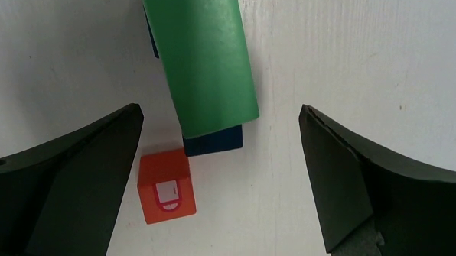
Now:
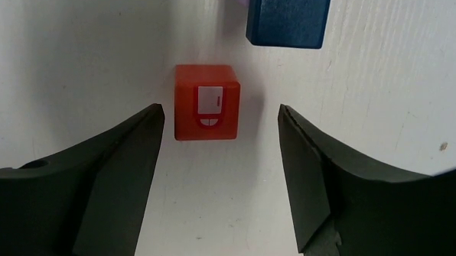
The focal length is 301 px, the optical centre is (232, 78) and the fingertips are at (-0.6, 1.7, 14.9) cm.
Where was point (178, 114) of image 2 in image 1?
[144, 206]
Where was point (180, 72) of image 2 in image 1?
[141, 172]
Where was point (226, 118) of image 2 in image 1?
[184, 201]
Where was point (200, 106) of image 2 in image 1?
[160, 197]
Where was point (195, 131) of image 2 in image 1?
[161, 215]
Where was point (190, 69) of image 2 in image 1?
[151, 161]
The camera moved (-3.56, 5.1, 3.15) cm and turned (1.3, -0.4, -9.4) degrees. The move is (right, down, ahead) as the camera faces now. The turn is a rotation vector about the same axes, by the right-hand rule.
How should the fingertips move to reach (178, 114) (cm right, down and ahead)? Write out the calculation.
Same point in image 1: (144, 206)
Lens distortion: small
Corrected for the turn = (144, 206) rotated by (-1.3, 0.4, 9.4) degrees = (125, 198)
Parallax in y = 198 - 114 = 84 px
Pixels from centre = 198 - 78 = 120 px
Depth = (focal length * move down - pixels from centre * move ahead) / parallax = (301 * 5.1 - 120 * 3.15) / 84 = (1535.1 - 378) / 84 = 1157.1 / 84 = 13.8 cm
Right of the camera = (x - centre x) * depth / focal length = (178 - 232) * 13.8 / 301 = -2.5 cm
Down from the camera = (y - centre y) * depth / focal length = (114 - 78) * 13.8 / 301 = 1.7 cm
Offset = (right, down, depth) - fingertips = (-2.5, 1.7, 13.8) - (-0.6, 1.7, 14.9) = (-1.9, 0.0, -1.1) cm
Between the fingers? yes
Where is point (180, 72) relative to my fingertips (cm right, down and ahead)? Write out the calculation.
Same point in image 1: (141, 172)
Lens distortion: small
Corrected for the turn = (141, 172) rotated by (-1.3, 0.4, 9.4) degrees = (128, 163)
Parallax in y = 163 - 72 = 91 px
Pixels from centre = 163 - 78 = 85 px
Depth = (focal length * move down - pixels from centre * move ahead) / parallax = (301 * 5.1 - 85 * 3.15) / 91 = (1535.1 - 267.75) / 91 = 1267.35 / 91 = 13.9 cm
Right of the camera = (x - centre x) * depth / focal length = (180 - 232) * 13.9 / 301 = -2.4 cm
Down from the camera = (y - centre y) * depth / focal length = (72 - 78) * 13.9 / 301 = -0.3 cm
Offset = (right, down, depth) - fingertips = (-2.4, -0.3, 13.9) - (-0.6, 1.7, 14.9) = (-1.8, -2.0, -1.0) cm
Between the fingers? no
